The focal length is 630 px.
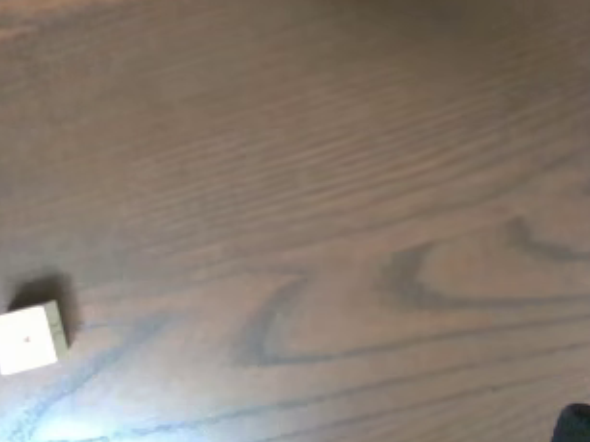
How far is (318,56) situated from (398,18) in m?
0.053

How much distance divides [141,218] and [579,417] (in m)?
0.294

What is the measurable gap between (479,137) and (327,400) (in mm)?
178

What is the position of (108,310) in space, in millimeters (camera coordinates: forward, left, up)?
(349, 107, -51)

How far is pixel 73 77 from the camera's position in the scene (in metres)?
0.349

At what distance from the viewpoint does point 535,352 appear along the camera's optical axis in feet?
1.246

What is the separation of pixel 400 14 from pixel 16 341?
11.17 inches

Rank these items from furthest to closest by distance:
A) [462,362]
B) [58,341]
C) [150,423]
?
[462,362] → [150,423] → [58,341]

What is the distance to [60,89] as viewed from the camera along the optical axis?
348 millimetres

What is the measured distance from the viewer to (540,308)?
1.249ft

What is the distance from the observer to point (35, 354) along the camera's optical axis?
31.4cm

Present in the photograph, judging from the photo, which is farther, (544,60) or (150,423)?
(544,60)

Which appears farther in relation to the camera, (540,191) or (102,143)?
(540,191)

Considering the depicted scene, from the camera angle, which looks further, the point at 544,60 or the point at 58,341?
the point at 544,60

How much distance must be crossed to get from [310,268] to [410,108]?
0.110 m

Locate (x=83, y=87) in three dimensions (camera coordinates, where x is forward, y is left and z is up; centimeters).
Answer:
(35.0, 12.2, 7.7)

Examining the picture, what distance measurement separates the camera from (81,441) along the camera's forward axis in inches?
13.60

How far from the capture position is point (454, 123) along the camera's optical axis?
377 millimetres

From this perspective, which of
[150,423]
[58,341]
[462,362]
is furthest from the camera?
[462,362]

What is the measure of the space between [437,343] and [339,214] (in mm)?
95

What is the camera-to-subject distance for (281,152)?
36.3 cm

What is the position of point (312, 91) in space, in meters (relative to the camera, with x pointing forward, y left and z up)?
(0.367, -0.009, 0.076)

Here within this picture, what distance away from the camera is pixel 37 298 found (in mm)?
344
